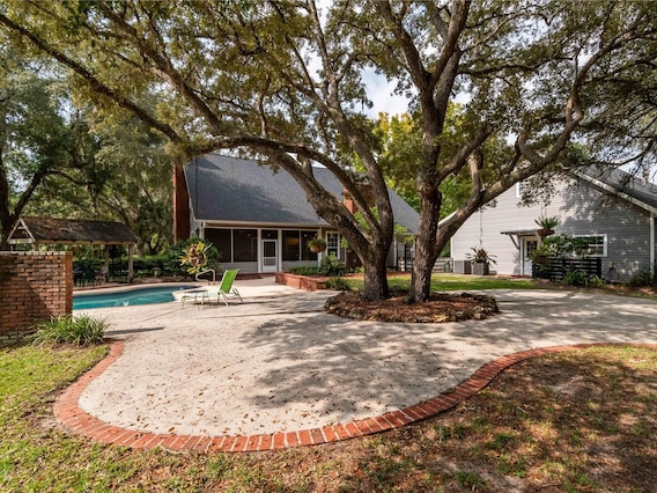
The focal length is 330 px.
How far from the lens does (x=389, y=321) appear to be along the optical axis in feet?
22.3

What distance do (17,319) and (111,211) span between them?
71.6ft

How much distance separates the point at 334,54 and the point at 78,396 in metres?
9.96

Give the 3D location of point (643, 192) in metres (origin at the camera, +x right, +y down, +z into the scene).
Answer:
(14.43, -2.46, 15.28)

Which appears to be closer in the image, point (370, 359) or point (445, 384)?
point (445, 384)

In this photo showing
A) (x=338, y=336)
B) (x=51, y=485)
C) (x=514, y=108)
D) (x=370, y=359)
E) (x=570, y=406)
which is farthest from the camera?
(x=514, y=108)

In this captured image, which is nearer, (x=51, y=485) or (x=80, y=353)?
(x=51, y=485)

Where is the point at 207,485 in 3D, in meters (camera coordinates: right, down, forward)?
(-0.82, 1.62, 2.24)

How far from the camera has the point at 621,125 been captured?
10379mm

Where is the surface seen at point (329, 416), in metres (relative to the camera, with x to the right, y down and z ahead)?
(0.01, 1.58, 3.09)

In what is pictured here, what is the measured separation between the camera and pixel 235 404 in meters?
3.34

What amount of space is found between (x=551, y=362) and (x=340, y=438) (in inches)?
130

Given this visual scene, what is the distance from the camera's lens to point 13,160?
1746cm

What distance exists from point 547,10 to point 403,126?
14.1m

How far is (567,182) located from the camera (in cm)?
1421

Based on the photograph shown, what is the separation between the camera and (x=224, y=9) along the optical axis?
6441 mm

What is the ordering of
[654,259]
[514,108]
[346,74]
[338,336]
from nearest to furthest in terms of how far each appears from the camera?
1. [338,336]
2. [514,108]
3. [346,74]
4. [654,259]

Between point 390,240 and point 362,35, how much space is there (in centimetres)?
582

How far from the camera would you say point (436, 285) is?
1308cm

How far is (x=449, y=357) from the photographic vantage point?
183 inches

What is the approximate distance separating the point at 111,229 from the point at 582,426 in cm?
1776

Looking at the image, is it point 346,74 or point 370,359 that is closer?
point 370,359

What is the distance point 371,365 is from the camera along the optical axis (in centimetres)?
435
